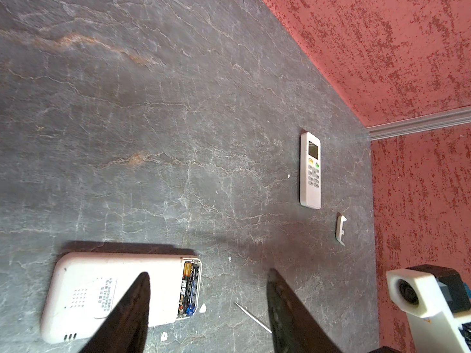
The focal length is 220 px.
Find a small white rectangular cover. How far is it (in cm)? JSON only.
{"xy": [340, 229], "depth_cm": 47.1}
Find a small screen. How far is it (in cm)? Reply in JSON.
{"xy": [314, 151], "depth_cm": 42.2}
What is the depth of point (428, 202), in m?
0.61
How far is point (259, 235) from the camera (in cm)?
31.6
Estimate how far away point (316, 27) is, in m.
0.46
